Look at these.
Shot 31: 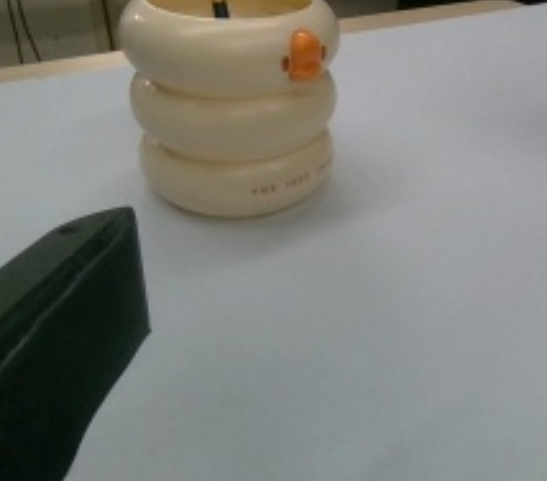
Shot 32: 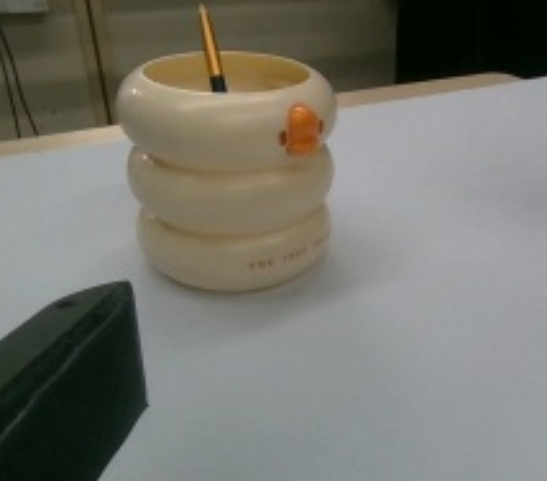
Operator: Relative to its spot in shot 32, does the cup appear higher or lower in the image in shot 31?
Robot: Higher
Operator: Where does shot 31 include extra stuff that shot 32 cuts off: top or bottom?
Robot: Bottom
